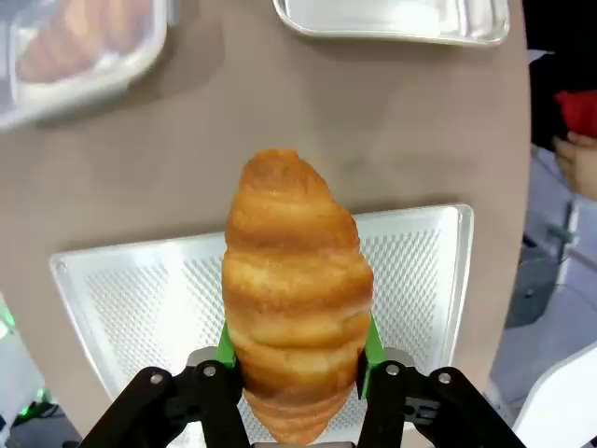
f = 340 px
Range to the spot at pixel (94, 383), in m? 0.326 metres.
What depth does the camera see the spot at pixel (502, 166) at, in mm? 291 millimetres.
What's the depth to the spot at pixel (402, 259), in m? 0.309 metres.
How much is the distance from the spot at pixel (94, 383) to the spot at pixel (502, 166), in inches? 20.3 inches.
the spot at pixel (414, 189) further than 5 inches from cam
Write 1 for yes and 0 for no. 1
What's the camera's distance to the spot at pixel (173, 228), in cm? 27.6 centimetres.
